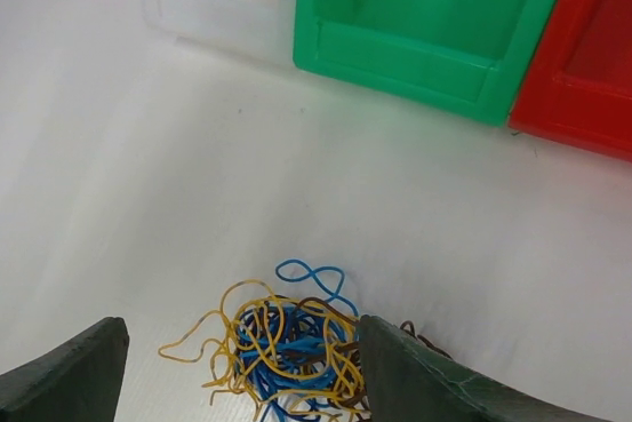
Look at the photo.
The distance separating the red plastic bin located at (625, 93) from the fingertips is 0.19 meters.
